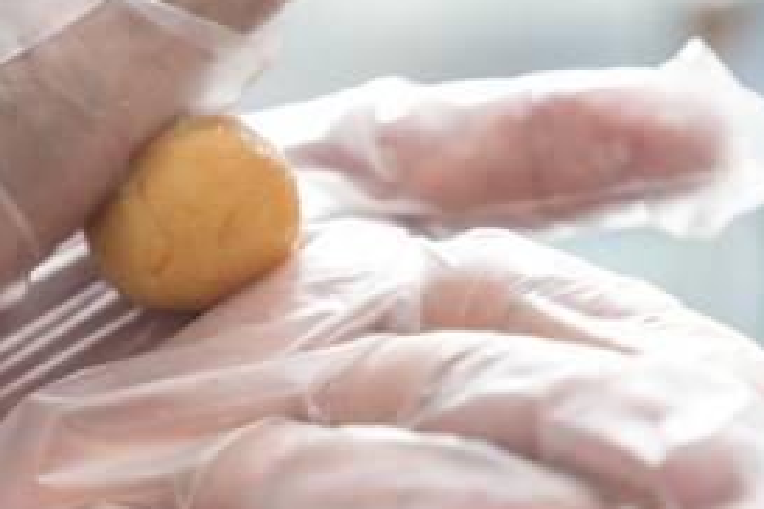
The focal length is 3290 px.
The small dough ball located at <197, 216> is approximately 3 centimeters in width.
